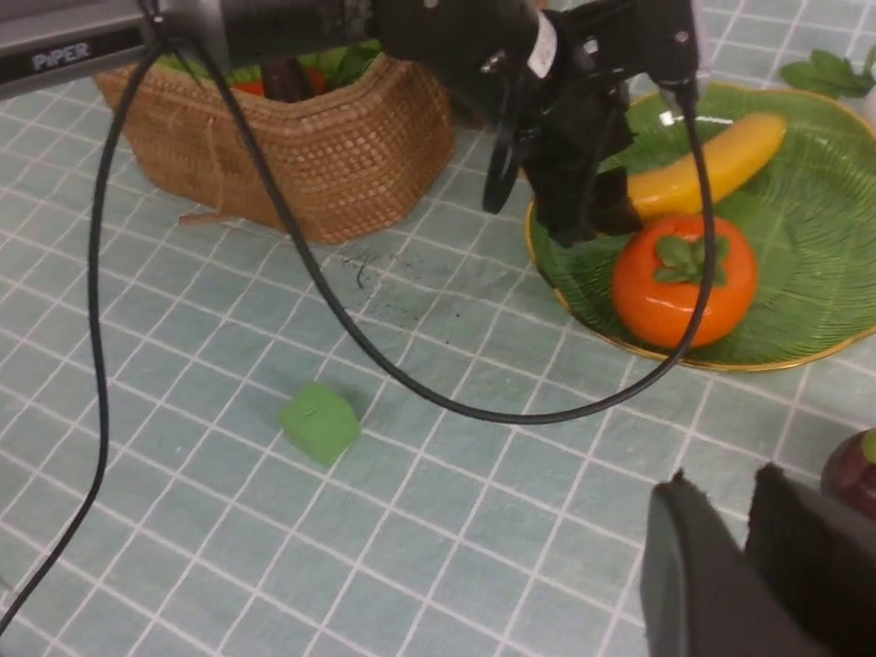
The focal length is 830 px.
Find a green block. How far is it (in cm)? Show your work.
Position in the image: (319, 421)
Endpoints: (292, 398), (348, 447)
Span in the image = √((348 − 292)² + (447 − 398)²) = 74 px
Actual span ≈ 4.7 cm
Depth = focal length × actual span ÷ span in the image = 830 × 4.7 ÷ 74 = 52.7 cm
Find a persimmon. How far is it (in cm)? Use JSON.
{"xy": [663, 254], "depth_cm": 48.3}
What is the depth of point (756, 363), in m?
0.51
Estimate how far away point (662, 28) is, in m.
0.40
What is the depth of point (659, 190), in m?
0.52
